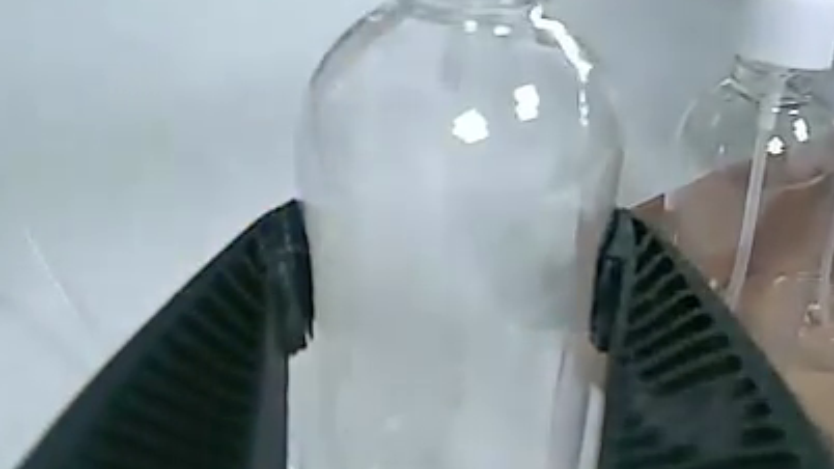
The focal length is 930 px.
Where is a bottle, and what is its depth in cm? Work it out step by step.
Position in the image: (461, 144)
Edges: (312, 245), (598, 245)
Span in the image = 598 - 312 = 286 px
Physical span ≈ 4.0 cm
Distance = focal length * physical span / span in the image = 930 * 4.0 / 286 = 13.0 cm
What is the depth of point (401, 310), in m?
0.13
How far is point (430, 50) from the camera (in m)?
0.12
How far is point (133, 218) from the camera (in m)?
0.35
